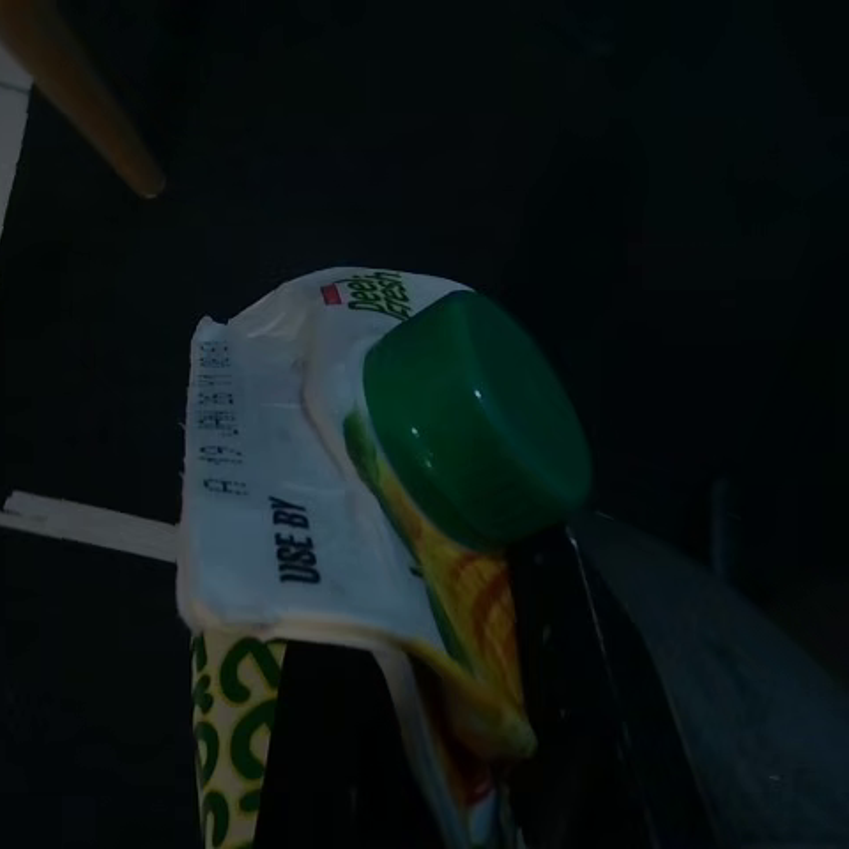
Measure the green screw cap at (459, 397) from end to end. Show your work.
Actual span ≈ 2.8 cm
Edges: (412, 319), (539, 531)
Apparent span = √((539 − 412)² + (531 − 319)²) = 247 px
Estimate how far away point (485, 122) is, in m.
0.563
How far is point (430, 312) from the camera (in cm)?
8.2
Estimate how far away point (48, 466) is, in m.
0.564
